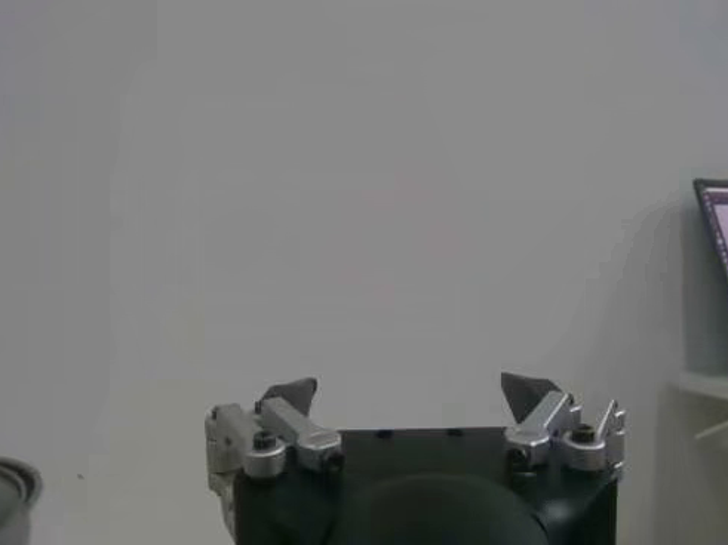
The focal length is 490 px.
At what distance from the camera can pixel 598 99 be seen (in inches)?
23.62

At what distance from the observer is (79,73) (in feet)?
1.930

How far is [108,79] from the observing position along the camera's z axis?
0.588 metres

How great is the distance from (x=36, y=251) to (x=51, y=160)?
10.5 centimetres

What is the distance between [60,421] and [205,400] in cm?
16.2

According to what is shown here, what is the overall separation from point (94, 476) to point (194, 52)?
505 mm

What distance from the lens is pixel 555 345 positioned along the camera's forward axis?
582mm

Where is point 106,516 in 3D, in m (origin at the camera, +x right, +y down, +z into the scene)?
(-0.294, 0.279, 0.569)

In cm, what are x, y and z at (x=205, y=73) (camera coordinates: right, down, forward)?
(-18.5, -23.4, 58.9)

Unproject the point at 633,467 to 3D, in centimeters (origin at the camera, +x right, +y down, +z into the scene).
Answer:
(33.5, 24.2, 57.6)

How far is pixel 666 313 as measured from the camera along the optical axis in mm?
589

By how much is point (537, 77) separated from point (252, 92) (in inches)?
13.72

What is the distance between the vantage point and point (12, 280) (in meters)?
0.577

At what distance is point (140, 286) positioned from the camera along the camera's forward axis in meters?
0.585

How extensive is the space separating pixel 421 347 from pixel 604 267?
0.250 metres

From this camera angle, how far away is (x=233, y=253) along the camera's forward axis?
0.590 meters

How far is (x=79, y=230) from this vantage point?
0.583 meters

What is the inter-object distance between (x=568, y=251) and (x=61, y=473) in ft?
2.131
